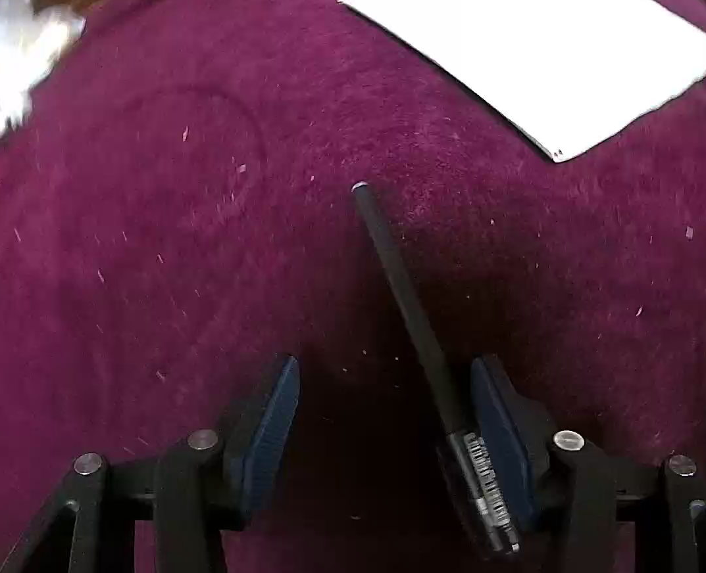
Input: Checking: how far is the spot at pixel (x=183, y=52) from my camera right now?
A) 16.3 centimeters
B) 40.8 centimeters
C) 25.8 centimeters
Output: C)
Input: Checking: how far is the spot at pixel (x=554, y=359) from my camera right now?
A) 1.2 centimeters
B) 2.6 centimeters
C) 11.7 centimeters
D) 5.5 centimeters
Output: C)
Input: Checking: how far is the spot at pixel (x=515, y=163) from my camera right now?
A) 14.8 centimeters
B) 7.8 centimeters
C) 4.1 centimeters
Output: A)
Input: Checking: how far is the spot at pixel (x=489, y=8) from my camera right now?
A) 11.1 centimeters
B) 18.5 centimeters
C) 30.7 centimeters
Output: B)
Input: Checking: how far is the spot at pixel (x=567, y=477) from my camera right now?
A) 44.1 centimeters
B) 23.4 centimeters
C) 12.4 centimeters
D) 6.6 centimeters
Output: D)
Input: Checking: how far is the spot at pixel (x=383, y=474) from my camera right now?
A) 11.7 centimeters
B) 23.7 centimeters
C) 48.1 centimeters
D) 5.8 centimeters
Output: A)
